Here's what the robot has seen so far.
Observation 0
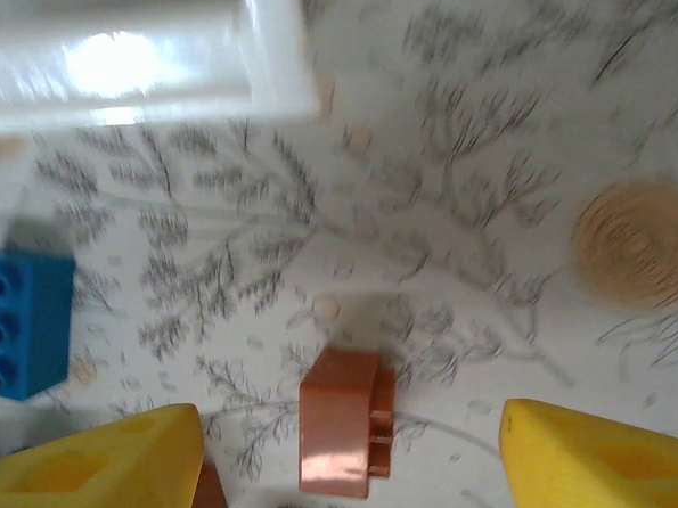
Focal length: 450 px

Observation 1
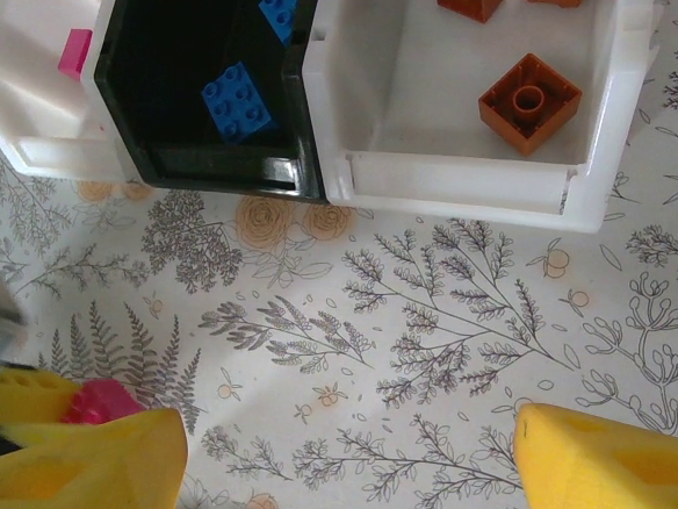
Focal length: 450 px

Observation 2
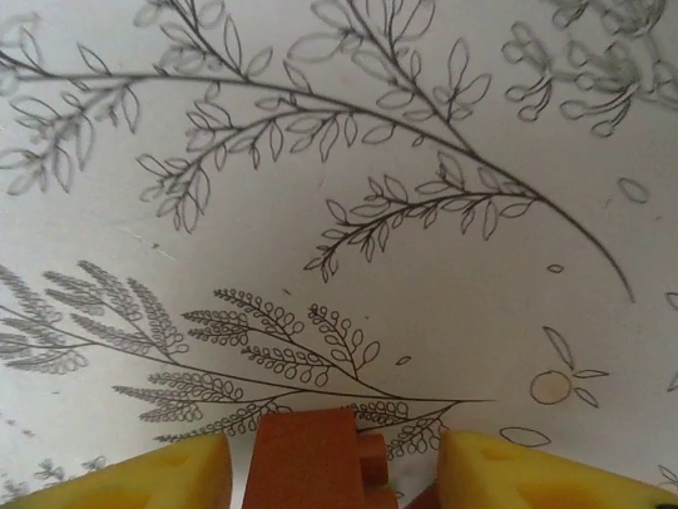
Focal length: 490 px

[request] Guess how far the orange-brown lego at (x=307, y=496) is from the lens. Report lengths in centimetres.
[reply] 7.5
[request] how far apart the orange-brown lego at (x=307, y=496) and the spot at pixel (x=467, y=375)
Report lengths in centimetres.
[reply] 4.2
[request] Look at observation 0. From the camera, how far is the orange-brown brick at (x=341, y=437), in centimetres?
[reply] 11.8
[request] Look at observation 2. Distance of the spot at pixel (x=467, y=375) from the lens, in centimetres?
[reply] 9.9
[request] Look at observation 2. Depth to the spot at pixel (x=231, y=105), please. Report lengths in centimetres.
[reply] 8.5
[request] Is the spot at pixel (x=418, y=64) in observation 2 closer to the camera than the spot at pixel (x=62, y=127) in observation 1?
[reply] Yep
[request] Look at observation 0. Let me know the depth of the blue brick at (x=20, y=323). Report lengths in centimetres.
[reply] 14.5
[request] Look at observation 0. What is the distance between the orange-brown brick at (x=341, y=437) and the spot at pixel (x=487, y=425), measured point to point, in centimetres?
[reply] 5.4
